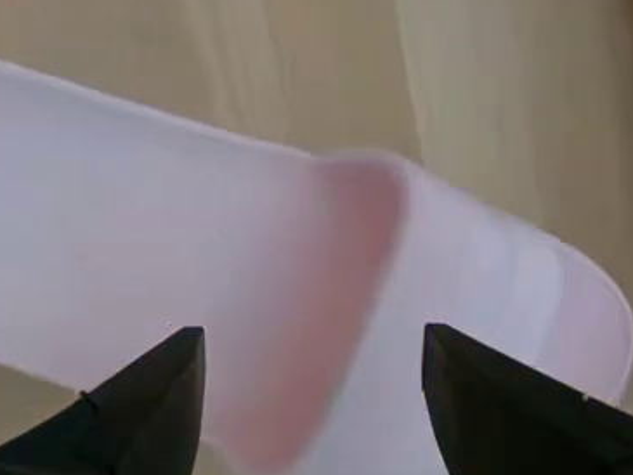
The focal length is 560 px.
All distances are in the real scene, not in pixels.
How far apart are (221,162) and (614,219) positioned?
0.538 ft

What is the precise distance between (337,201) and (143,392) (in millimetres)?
100

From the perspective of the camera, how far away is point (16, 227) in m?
0.15

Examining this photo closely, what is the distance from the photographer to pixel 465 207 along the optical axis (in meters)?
0.16

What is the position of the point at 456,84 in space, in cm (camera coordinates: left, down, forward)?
(-5.1, -5.6, 21.3)

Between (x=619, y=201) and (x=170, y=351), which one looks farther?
(x=619, y=201)

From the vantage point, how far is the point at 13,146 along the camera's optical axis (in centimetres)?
15.0

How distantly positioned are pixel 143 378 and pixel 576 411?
0.06 meters

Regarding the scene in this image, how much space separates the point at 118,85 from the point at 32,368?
9.3 centimetres

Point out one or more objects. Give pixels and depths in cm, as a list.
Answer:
- pale pink slide [136, 233]: 16.3 cm

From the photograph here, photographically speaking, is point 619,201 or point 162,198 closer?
point 162,198

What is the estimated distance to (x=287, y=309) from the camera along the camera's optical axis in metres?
0.17

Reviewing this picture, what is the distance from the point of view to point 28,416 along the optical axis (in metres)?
0.17

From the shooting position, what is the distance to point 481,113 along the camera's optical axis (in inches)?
8.54

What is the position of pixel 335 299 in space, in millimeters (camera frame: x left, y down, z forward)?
(-5, 17, 158)

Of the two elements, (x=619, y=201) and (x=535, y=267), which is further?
(x=619, y=201)

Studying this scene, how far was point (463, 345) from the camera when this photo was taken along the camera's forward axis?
0.10m

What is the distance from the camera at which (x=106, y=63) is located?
0.18 metres
